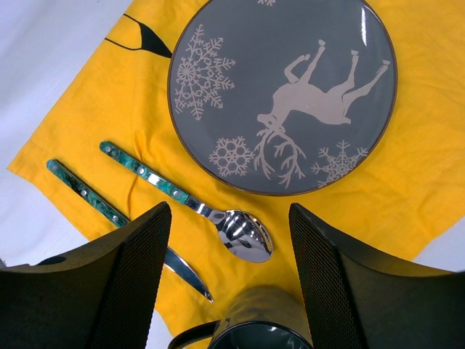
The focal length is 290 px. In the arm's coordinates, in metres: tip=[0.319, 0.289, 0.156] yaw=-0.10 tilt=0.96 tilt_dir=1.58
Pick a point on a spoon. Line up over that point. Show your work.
Spoon: pixel (243, 234)
Where the gripper would land: (251, 202)
Offset right in the image ~ -0.007 m
Offset up in the image ~ -0.029 m
Image right, in the arm's axes = (cos(yaw), sin(yaw)) = (cos(-0.10), sin(-0.10)) = (0.995, -0.100)
Image up, in the arm's axes = (-sin(yaw), cos(yaw)) = (0.100, 0.995)
Move = offset right * image right + offset up * image up = -0.007 * (0.995, -0.100) + (-0.029) * (0.100, 0.995) = (-0.010, -0.028) m
Target = tip + move = (0.319, 0.289) + (-0.010, -0.028) = (0.309, 0.261) m
Distance to move = sqrt((-0.010)**2 + (-0.028)**2) = 0.030 m
Already lined up (within 0.02 m)? 0.030 >= 0.02, so no
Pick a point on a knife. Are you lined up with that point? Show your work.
Knife: pixel (175, 263)
Where the gripper would land: (251, 202)
Offset right in the image ~ -0.079 m
Offset up in the image ~ -0.063 m
Image right, in the arm's axes = (cos(yaw), sin(yaw)) = (cos(-0.10), sin(-0.10)) = (0.995, -0.100)
Image up, in the arm's axes = (-sin(yaw), cos(yaw)) = (0.100, 0.995)
Move = offset right * image right + offset up * image up = -0.079 * (0.995, -0.100) + (-0.063) * (0.100, 0.995) = (-0.085, -0.055) m
Target = tip + move = (0.319, 0.289) + (-0.085, -0.055) = (0.234, 0.234) m
Distance to move = sqrt((-0.085)**2 + (-0.055)**2) = 0.101 m
Lined up (within 0.02 m)? 0.101 >= 0.02, so no
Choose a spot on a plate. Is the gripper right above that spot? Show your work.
Plate: pixel (283, 85)
Where the gripper would land: (251, 202)
Offset right in the image ~ 0.032 m
Offset up in the image ~ 0.115 m
Image right, in the arm's axes = (cos(yaw), sin(yaw)) = (cos(-0.10), sin(-0.10)) = (0.995, -0.100)
Image up, in the arm's axes = (-sin(yaw), cos(yaw)) = (0.100, 0.995)
Move = offset right * image right + offset up * image up = 0.032 * (0.995, -0.100) + 0.115 * (0.100, 0.995) = (0.043, 0.111) m
Target = tip + move = (0.319, 0.289) + (0.043, 0.111) = (0.362, 0.400) m
Distance to move = sqrt(0.043**2 + 0.111**2) = 0.119 m
Lined up (within 0.02 m)? 0.119 >= 0.02, so no
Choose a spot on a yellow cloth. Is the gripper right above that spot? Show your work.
Yellow cloth: pixel (401, 199)
Where the gripper would land: (251, 202)
Offset right in the image ~ 0.137 m
Offset up in the image ~ 0.004 m
Image right, in the arm's axes = (cos(yaw), sin(yaw)) = (cos(-0.10), sin(-0.10)) = (0.995, -0.100)
Image up, in the arm's axes = (-sin(yaw), cos(yaw)) = (0.100, 0.995)
Move = offset right * image right + offset up * image up = 0.137 * (0.995, -0.100) + 0.004 * (0.100, 0.995) = (0.137, -0.010) m
Target = tip + move = (0.319, 0.289) + (0.137, -0.010) = (0.456, 0.279) m
Distance to move = sqrt(0.137**2 + (-0.010)**2) = 0.137 m
Lined up (within 0.02 m)? 0.137 >= 0.02, so no
